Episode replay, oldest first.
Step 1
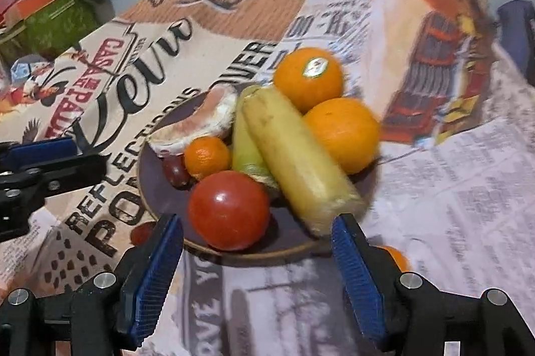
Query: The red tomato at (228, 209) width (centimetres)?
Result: Around 4.9 cm
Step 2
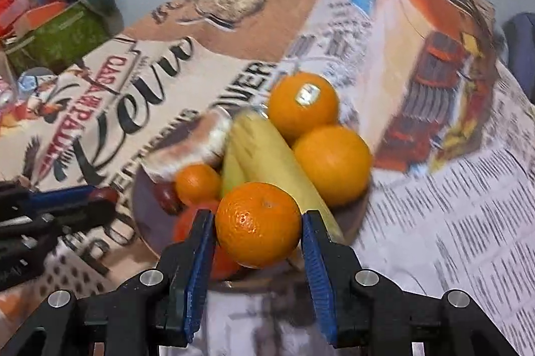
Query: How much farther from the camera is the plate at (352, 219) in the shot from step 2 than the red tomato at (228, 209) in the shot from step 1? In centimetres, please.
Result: 4.1 cm
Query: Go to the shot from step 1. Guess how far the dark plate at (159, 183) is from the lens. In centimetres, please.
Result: Around 23.6 cm
